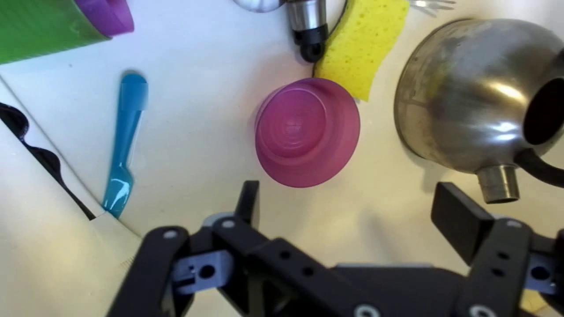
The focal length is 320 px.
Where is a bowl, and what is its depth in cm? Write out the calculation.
Location: (290, 127)
Endpoints: (307, 78), (307, 187)
Span in the image = 187 − 78 = 109 px
True span ≈ 11.8 cm
Depth = focal length × true span ÷ span in the image = 320 × 11.8 ÷ 109 = 34.6 cm
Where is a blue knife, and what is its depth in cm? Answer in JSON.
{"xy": [125, 136], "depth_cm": 30.8}
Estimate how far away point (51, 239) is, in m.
0.320
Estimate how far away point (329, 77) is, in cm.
34.6
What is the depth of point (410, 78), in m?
0.388
